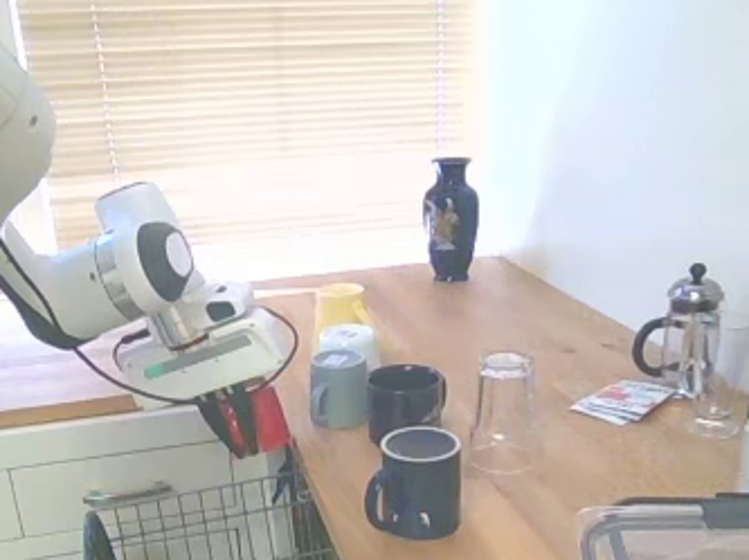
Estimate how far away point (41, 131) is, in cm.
71.8
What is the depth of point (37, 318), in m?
0.910
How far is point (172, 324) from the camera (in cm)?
100.5
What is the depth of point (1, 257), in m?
0.836
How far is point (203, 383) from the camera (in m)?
1.060
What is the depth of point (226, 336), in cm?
102.9
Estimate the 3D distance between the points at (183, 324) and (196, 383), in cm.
8.6
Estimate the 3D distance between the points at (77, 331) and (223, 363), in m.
0.186
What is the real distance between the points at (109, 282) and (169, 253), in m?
0.070
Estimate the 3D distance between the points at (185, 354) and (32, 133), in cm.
38.1
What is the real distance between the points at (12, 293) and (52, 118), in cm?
21.4
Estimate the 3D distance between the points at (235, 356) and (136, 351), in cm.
12.3
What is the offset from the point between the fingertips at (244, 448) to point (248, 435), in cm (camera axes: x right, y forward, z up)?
0.7, -1.4, 1.7
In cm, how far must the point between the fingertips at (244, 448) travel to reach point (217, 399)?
7.4
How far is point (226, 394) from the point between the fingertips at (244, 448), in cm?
8.1
